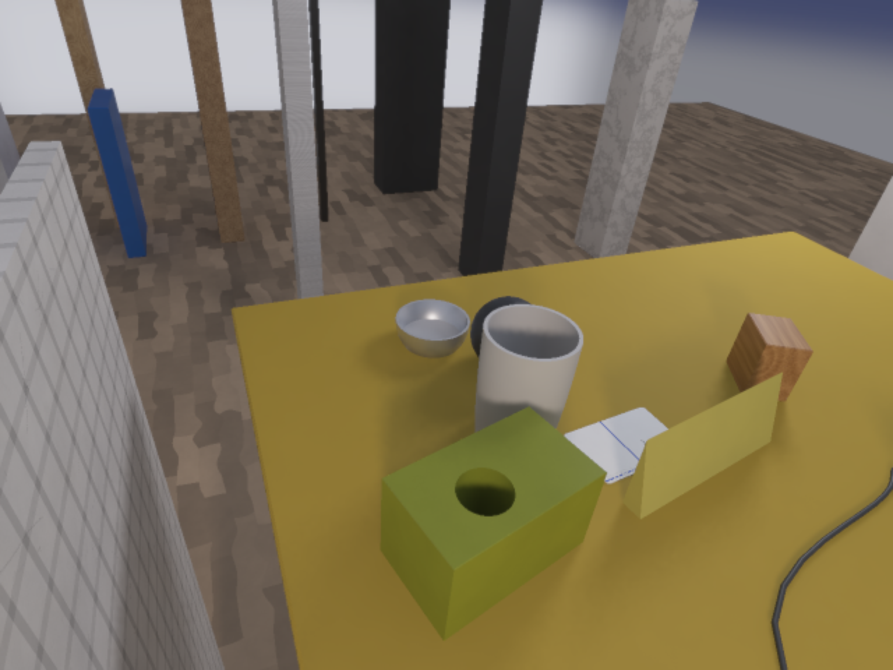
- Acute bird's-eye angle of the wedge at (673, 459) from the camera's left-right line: 32°
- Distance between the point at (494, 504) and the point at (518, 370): 9cm
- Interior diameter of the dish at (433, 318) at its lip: 6cm
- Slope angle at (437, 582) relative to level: 90°
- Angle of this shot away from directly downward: 55°
